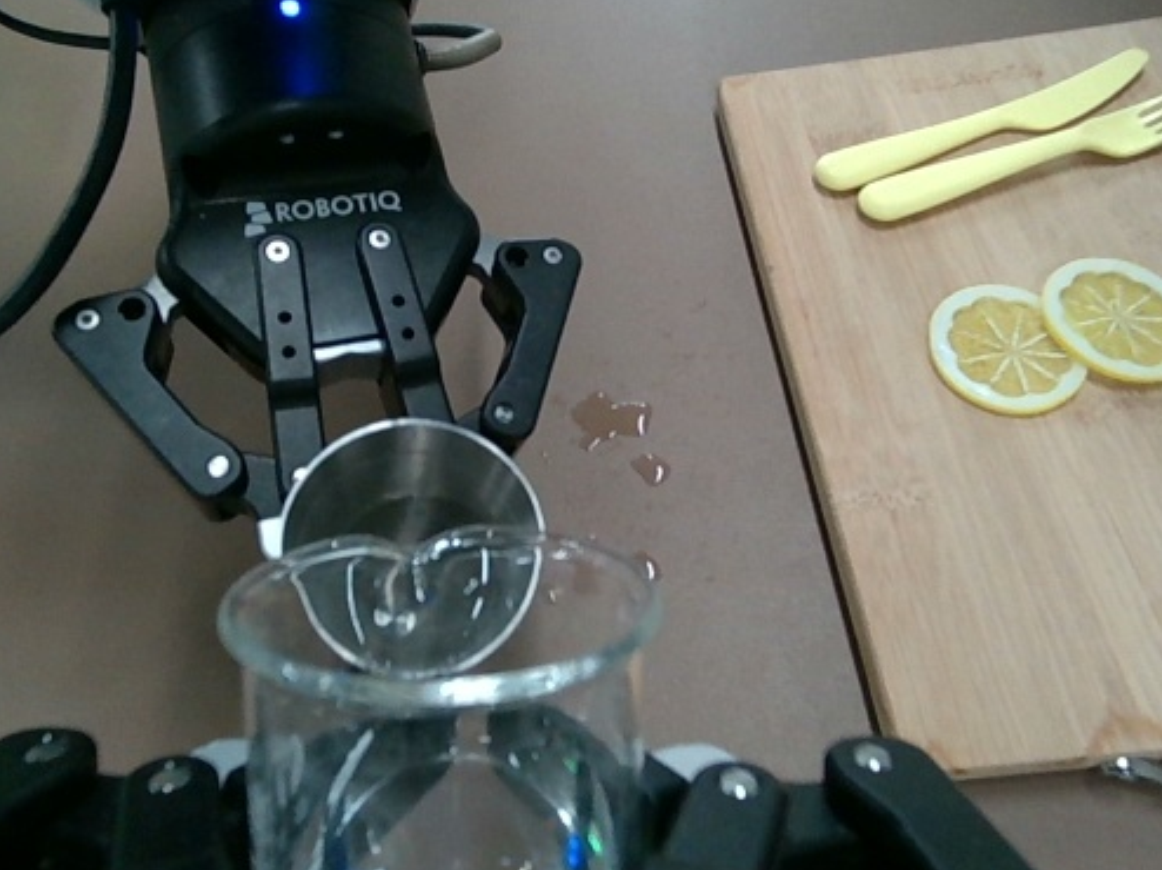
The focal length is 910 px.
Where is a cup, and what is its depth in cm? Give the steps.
Position in the image: (452, 786)
Edges: (248, 726), (636, 726)
Apparent size = 636 − 248 = 388 px
Physical size ≈ 5.1 cm
Distance = focal length × physical size / apparent size = 910 × 5.1 / 388 = 12.0 cm
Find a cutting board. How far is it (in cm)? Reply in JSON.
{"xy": [1069, 574], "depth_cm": 30.0}
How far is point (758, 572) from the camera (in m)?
0.332
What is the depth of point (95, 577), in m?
0.366
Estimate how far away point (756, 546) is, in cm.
33.7
